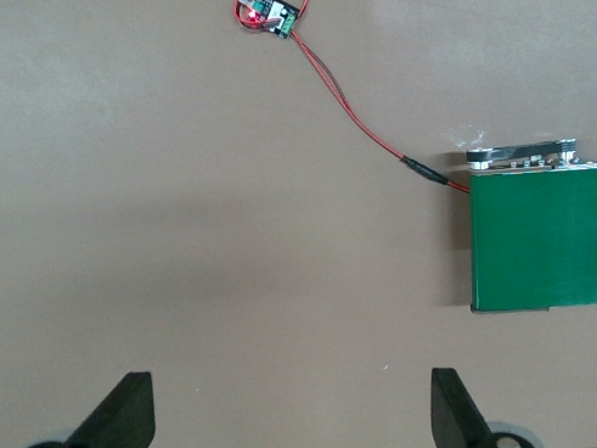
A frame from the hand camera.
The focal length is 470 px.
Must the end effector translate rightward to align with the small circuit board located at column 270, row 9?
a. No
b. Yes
a. No
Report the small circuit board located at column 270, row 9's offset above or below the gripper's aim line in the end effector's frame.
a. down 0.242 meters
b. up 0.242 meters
b. up 0.242 meters
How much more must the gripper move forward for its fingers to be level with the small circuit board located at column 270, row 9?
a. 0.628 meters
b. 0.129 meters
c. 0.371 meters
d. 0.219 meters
c. 0.371 meters
